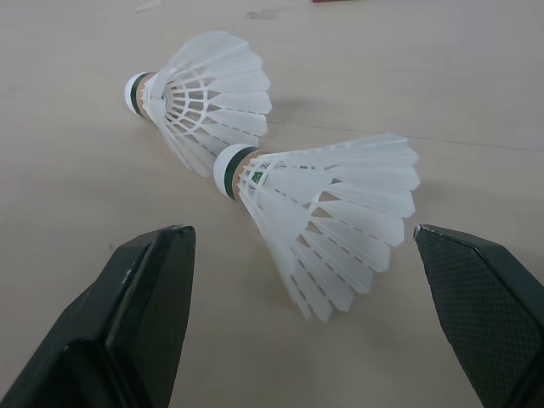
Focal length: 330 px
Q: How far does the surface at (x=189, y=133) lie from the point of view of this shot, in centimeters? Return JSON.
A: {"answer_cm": 17.2}
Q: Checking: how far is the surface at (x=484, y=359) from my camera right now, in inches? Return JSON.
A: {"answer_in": 2.7}
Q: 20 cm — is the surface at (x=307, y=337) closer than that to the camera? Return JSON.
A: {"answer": true}
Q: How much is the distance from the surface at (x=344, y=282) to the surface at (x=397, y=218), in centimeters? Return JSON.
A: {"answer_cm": 2.9}
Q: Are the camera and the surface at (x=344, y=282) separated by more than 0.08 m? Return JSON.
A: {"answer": true}
